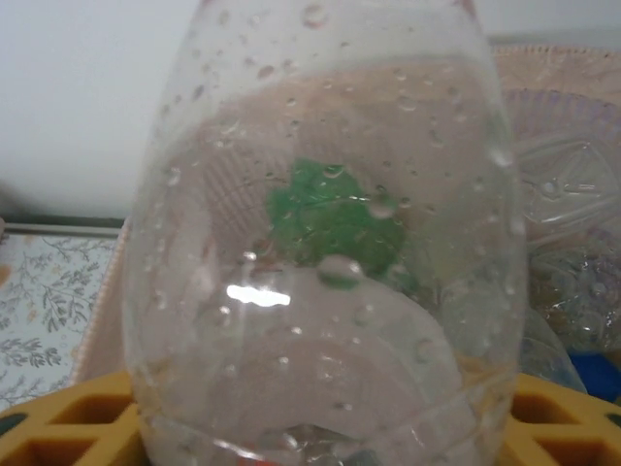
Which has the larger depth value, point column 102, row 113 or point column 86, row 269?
point column 86, row 269
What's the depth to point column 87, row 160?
47.1 cm
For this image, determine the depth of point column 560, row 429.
5.9 cm
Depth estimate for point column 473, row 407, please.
6.9 cm
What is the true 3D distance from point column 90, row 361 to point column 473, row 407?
12.8 cm
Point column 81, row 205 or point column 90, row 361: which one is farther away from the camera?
point column 81, row 205
